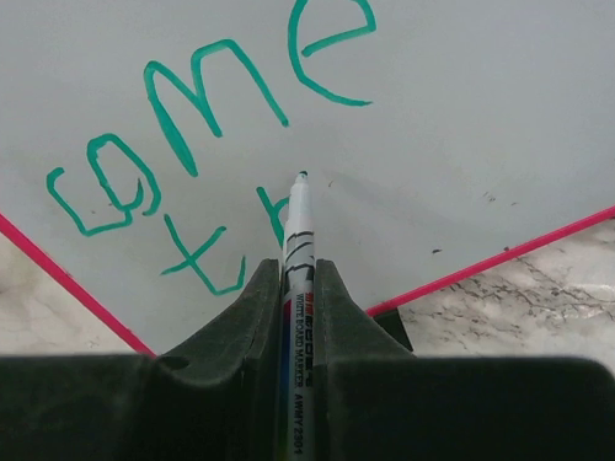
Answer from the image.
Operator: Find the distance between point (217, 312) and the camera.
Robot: About 249 mm.
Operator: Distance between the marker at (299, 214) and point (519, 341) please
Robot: About 167 mm.
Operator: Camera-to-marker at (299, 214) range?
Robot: About 161 mm.
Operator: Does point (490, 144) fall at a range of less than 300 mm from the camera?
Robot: Yep.
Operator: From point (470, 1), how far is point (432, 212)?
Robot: About 93 mm.
